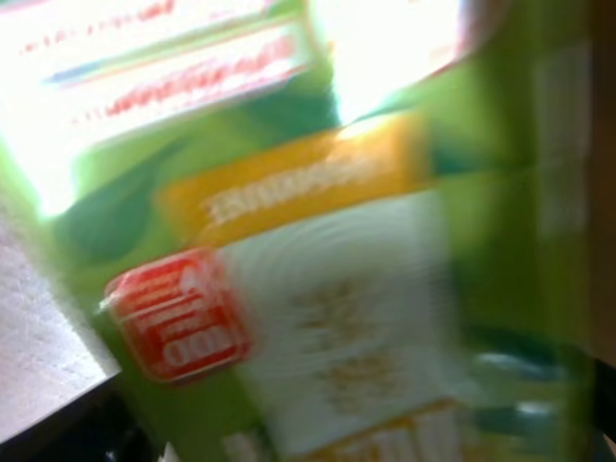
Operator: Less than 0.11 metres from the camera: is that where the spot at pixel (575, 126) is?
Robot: Yes
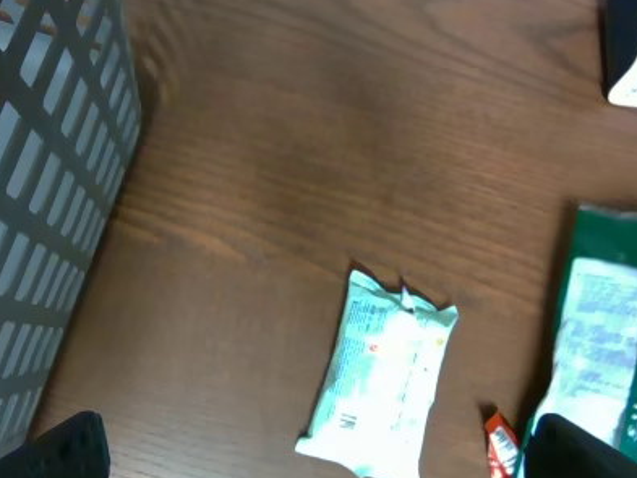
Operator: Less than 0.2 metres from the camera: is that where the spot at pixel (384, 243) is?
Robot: No
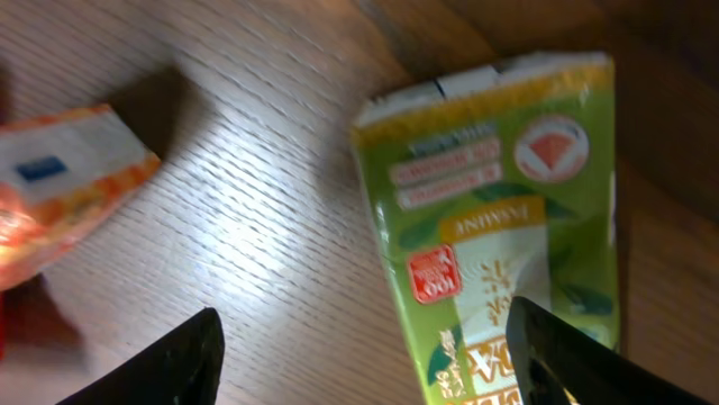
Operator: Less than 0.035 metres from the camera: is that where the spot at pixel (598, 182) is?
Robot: No
